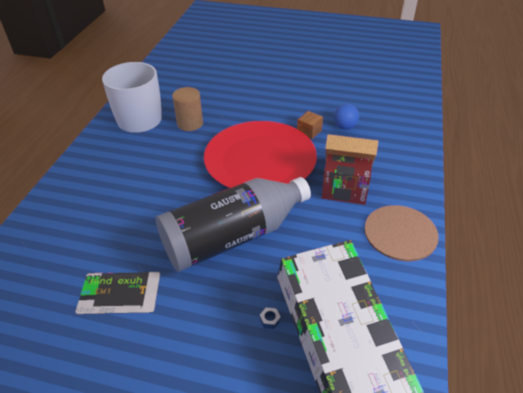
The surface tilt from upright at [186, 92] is 90°.
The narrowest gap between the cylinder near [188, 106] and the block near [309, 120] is 153 millimeters.
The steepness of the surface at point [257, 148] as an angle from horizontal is 0°.
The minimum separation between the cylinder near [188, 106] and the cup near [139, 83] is 24 millimeters.
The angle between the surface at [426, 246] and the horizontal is 0°.
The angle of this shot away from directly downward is 46°.
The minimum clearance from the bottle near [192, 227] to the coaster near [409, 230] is 78 millimeters.
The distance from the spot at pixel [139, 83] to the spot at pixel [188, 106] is 113 millimeters.
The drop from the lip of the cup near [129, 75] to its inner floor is 72 millimeters.
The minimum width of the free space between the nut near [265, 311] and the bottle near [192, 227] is 84 millimeters.
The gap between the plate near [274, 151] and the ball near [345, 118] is 56 millimeters.
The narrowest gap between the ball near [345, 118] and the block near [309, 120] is 19 millimeters.
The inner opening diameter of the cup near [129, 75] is 76 millimeters.
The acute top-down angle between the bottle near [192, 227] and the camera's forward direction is 61°.
